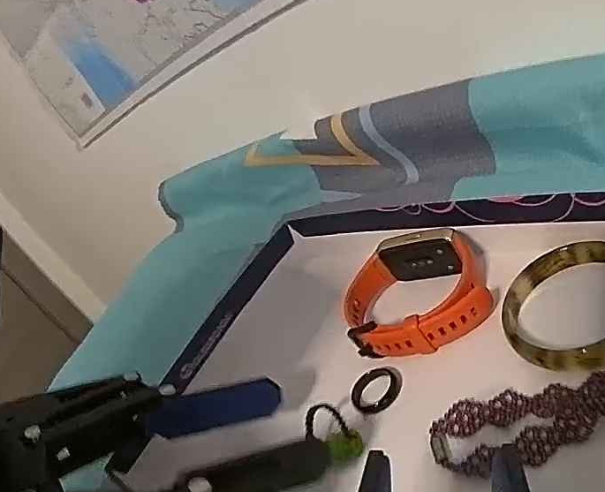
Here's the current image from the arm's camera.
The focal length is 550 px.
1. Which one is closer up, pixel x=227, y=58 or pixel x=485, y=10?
pixel x=485, y=10
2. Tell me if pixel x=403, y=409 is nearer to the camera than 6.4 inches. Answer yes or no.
no
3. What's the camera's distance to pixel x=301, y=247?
13.4 inches
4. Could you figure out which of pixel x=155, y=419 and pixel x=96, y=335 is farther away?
pixel x=96, y=335
